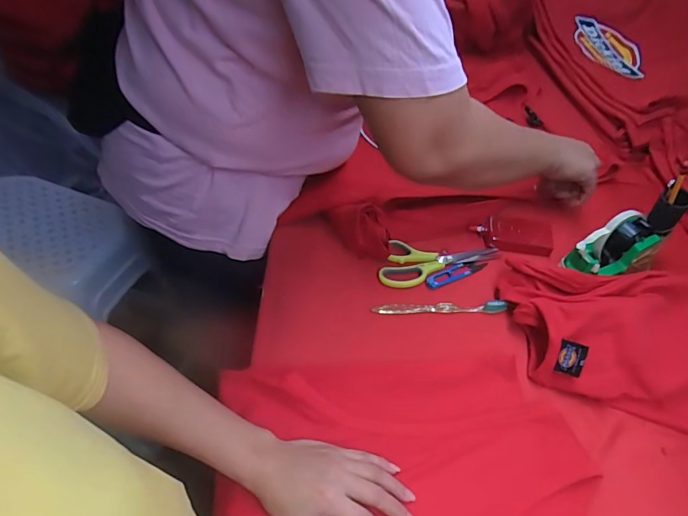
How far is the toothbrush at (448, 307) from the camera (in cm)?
56.3
